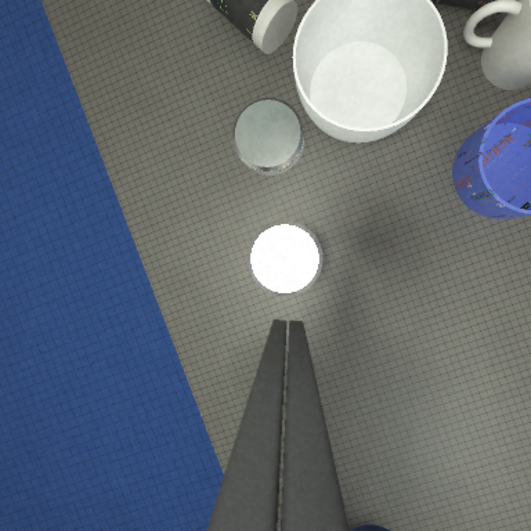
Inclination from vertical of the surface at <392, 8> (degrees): 6
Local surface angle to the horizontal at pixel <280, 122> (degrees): 0
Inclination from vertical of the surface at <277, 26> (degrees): 1
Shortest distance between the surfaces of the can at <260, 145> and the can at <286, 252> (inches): 2.6
